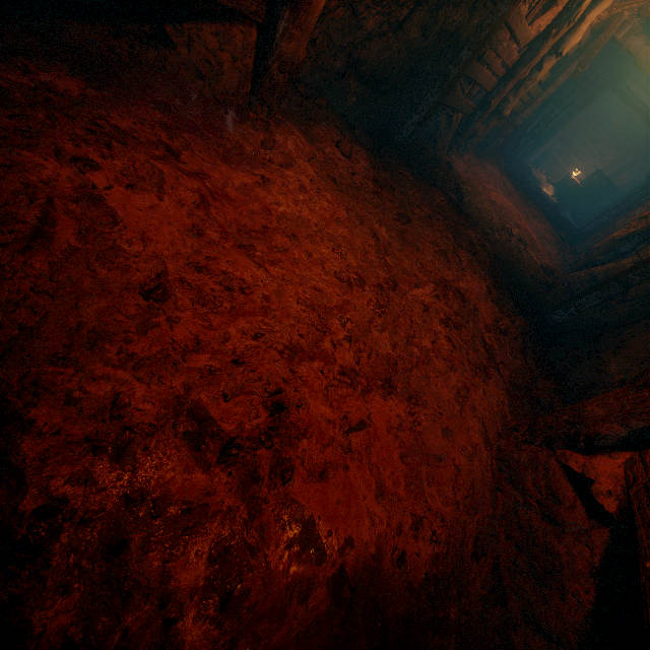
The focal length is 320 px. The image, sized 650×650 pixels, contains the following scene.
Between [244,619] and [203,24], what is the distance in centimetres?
398

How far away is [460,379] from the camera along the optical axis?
9.91 ft

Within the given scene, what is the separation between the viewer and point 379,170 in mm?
4680

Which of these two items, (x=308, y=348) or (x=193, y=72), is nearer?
(x=308, y=348)

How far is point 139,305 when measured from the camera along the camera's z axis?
5.85 feet

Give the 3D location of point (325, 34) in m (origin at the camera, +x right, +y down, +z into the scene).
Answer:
(0.01, -3.59, 4.01)

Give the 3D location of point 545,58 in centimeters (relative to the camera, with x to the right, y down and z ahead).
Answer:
(486, -586, 715)

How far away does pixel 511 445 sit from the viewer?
9.02ft

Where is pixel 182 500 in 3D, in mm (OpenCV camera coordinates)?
(-593, 729, 1352)

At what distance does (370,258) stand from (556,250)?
8663mm

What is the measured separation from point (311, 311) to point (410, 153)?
16.9 ft

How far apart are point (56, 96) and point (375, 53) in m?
4.35

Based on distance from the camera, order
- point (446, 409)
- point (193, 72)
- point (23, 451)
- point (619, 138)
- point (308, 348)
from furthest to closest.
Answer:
point (619, 138) > point (193, 72) > point (446, 409) > point (308, 348) > point (23, 451)

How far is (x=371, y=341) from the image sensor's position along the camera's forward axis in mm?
2674

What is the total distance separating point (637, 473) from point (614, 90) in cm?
1738

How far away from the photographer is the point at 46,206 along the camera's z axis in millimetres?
1673

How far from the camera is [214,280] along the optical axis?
2.13 m

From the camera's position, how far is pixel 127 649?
3.55ft

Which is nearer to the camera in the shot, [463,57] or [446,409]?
[446,409]

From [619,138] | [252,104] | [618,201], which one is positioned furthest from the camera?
[619,138]

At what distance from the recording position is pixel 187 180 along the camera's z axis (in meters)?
2.43

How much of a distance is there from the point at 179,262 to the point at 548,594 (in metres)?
3.14

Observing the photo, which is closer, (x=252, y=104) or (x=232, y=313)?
(x=232, y=313)
